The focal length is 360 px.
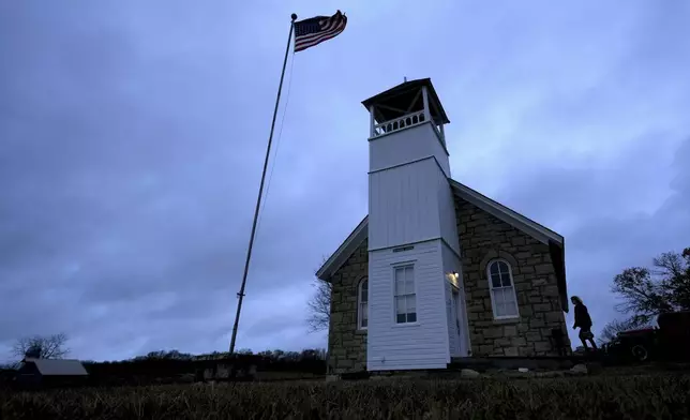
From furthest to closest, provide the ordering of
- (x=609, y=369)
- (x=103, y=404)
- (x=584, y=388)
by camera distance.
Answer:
(x=609, y=369), (x=584, y=388), (x=103, y=404)

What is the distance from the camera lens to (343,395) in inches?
104

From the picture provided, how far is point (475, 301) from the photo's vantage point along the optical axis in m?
11.4

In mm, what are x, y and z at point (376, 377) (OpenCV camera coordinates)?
(791, 4198, 9070)

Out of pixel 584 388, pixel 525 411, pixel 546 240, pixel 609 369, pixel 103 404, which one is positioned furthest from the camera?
pixel 546 240

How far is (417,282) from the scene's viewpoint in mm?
10750

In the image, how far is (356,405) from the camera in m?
1.89

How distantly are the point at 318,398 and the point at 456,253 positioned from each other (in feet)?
34.0

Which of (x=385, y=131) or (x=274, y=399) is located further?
(x=385, y=131)

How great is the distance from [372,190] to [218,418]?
11.2 meters

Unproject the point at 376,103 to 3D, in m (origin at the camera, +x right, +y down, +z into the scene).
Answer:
(1.22, -4.12, 13.99)

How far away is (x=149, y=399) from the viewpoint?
203cm

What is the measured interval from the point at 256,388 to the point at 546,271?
33.2 ft

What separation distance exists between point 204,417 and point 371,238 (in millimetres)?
10493

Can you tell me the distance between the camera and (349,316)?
42.1ft

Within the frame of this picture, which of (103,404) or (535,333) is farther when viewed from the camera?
(535,333)

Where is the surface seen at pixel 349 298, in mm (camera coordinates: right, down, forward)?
(176, 3219, 13195)

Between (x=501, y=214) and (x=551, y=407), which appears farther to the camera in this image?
(x=501, y=214)

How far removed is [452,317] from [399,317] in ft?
4.99

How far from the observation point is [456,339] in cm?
1030

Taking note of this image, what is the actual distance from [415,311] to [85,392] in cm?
853

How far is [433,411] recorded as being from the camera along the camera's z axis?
4.82ft

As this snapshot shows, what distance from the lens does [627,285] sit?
30.3 m
